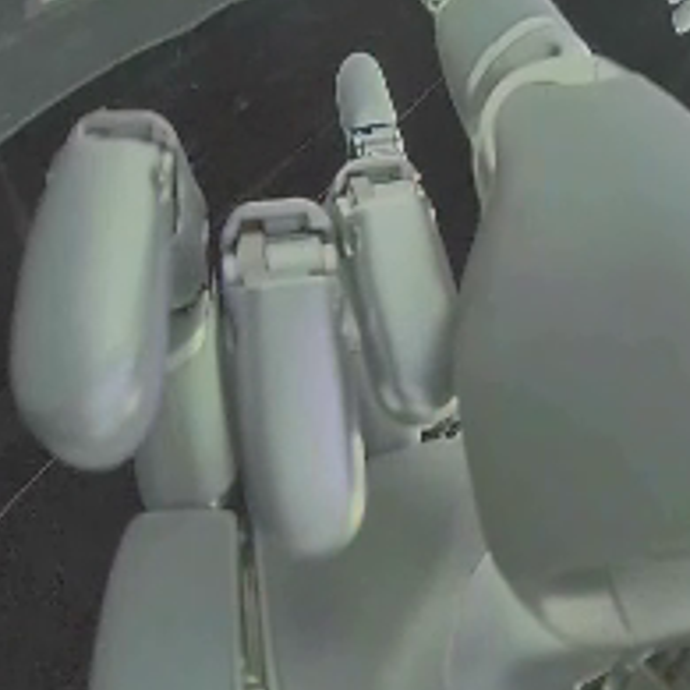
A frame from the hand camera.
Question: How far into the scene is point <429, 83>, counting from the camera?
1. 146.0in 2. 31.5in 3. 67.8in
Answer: 2.

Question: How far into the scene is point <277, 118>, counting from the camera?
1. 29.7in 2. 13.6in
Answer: 1.

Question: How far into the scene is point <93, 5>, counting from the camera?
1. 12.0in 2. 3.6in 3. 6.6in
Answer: 3.

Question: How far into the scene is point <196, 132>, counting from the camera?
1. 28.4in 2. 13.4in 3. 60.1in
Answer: 1.

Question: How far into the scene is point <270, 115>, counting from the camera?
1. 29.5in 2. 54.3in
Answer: 1.

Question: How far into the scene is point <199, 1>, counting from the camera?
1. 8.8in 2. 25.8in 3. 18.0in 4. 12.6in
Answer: 1.

